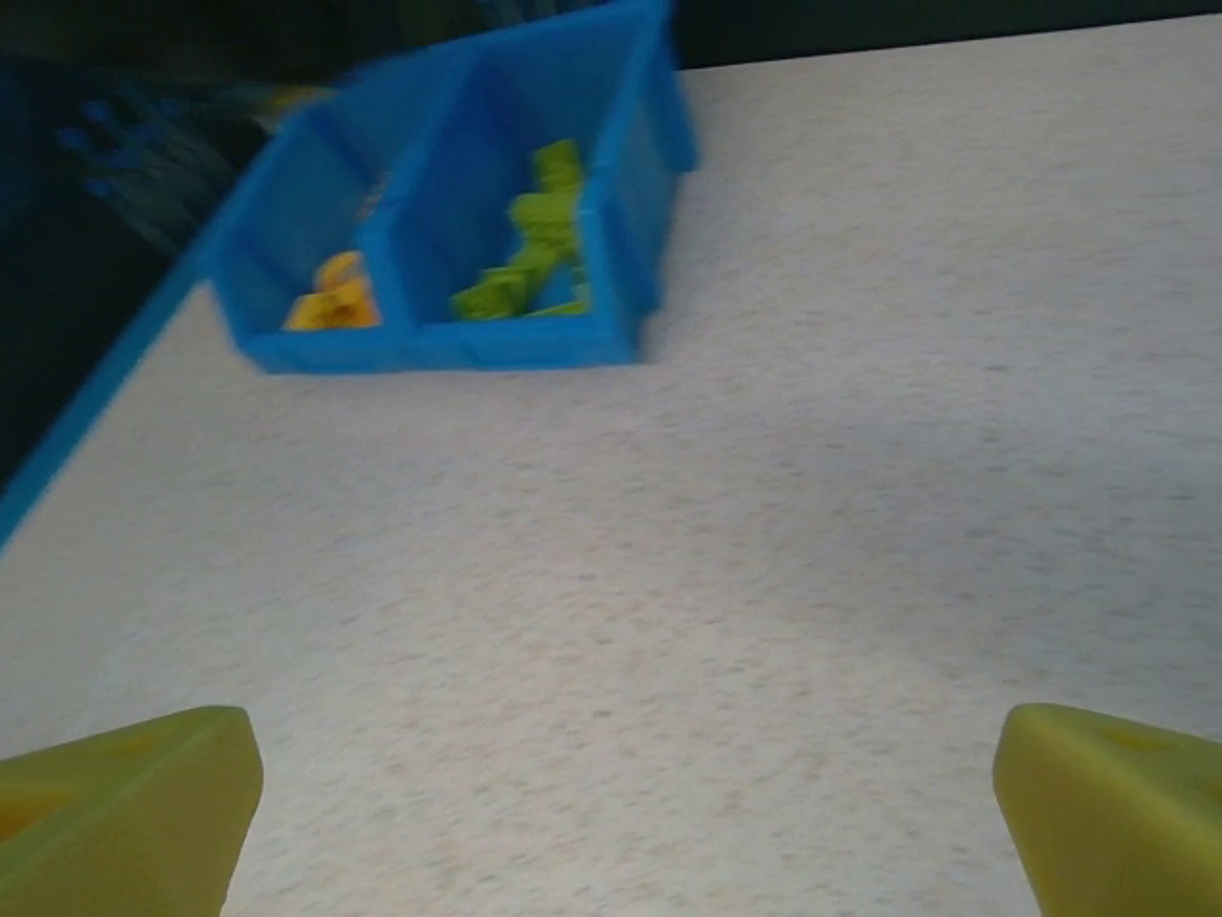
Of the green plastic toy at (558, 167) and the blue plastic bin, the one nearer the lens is the blue plastic bin.
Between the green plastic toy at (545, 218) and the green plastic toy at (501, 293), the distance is 7 centimetres.
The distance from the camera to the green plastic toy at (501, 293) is 51 centimetres.
